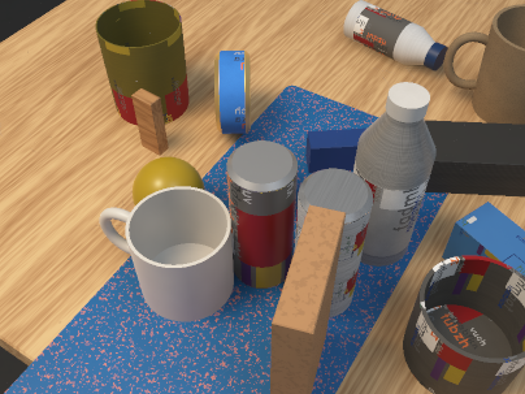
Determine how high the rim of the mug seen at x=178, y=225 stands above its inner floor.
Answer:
7.3 centimeters.
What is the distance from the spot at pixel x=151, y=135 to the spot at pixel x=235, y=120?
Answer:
8.9 centimeters.
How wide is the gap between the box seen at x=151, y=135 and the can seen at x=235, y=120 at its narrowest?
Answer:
5.2 centimeters.
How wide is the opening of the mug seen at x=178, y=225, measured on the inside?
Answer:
7.8 centimeters.
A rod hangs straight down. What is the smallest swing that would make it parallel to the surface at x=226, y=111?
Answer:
13°.
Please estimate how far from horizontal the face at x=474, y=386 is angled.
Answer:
89°.
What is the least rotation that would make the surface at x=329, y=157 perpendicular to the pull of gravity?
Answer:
90°.
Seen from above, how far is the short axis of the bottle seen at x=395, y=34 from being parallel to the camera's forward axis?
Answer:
42°.
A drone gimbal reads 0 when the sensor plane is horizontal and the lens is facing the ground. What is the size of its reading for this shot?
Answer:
42°.
